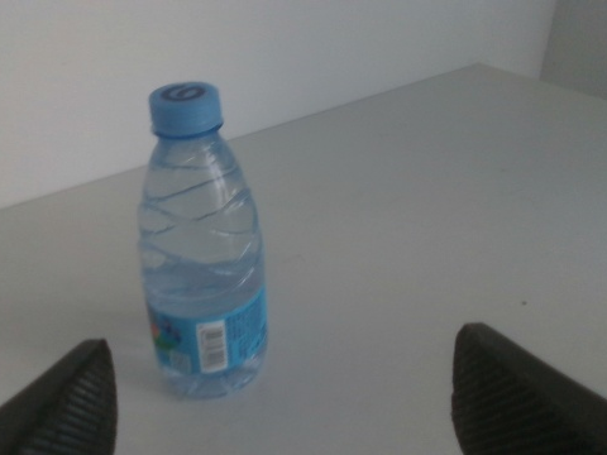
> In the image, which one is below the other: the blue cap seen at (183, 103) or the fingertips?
the fingertips
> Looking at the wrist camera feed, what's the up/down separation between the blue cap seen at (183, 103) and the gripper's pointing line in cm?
up by 3.3 cm
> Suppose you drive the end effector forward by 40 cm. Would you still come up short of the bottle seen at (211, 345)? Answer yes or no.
no
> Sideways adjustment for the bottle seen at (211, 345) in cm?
left by 3.4 cm
